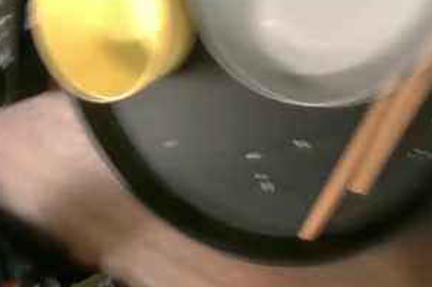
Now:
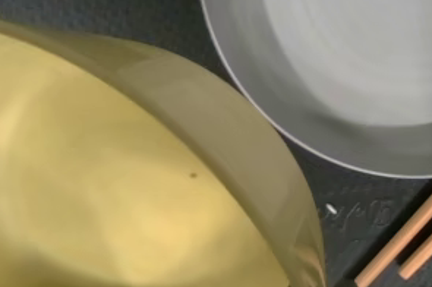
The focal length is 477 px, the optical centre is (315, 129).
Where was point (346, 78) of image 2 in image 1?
[294, 43]
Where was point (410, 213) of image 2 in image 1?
[356, 140]
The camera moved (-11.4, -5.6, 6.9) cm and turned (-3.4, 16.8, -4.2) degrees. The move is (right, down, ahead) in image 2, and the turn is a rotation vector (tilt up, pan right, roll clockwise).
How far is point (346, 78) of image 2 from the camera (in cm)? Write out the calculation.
Same point in image 1: (294, 43)
Lens distortion: small
Corrected for the turn = (294, 43) rotated by (3.4, -16.8, 4.2) degrees = (155, 1)
Shift in x = 155 - 346 = -191 px
Pixels from centre = 155 - 315 = -160 px
Depth = (focal length * move right - pixels from centre * move ahead) / shift = (477 * (-11.4) - (-160) * 6.9) / (-191) = (-5437.8 - (-1104)) / (-191) = -4333.8 / (-191) = 22.7 cm
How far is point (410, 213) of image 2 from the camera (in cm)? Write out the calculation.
Same point in image 1: (356, 140)
Lens distortion: small
Corrected for the turn = (356, 140) rotated by (3.4, -16.8, 4.2) degrees = (215, 109)
Shift in x = 215 - 410 = -195 px
Pixels from centre = 215 - 315 = -100 px
Depth = (focal length * move right - pixels from centre * move ahead) / shift = (477 * (-11.4) - (-100) * 6.9) / (-195) = (-5437.8 - (-690)) / (-195) = -4747.8 / (-195) = 24.3 cm
